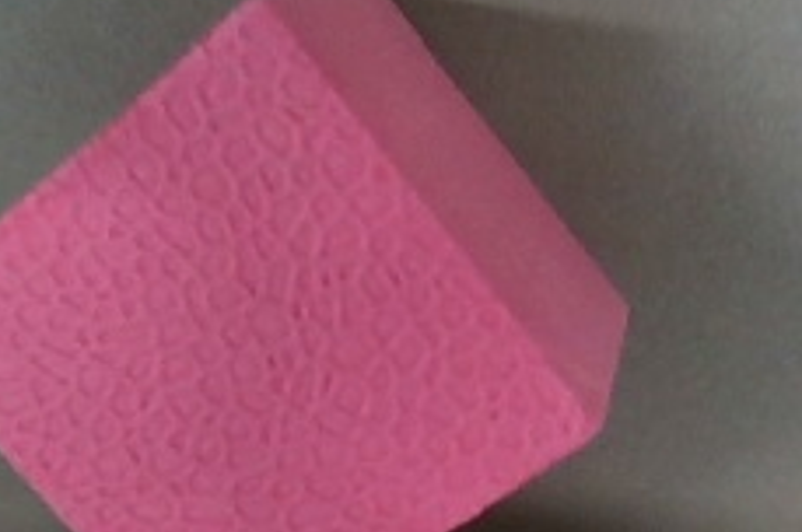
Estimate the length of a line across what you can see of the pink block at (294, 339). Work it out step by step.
Actual size ≈ 5.8 cm
Edge pixels: (109, 131), (459, 523)
Size in the image = √((459 − 109)² + (523 − 131)²) = 526 px
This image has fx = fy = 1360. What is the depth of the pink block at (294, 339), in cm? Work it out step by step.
Depth = focal length × actual size / size in the image = 1360 × 5.8 / 526 = 15.0 cm
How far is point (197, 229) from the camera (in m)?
0.15
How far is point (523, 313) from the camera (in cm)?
15.3
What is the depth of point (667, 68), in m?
0.19
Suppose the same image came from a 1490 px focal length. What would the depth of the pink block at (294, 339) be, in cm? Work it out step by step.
Depth = focal length × actual size / size in the image = 1490 × 5.8 / 526 = 16.4 cm
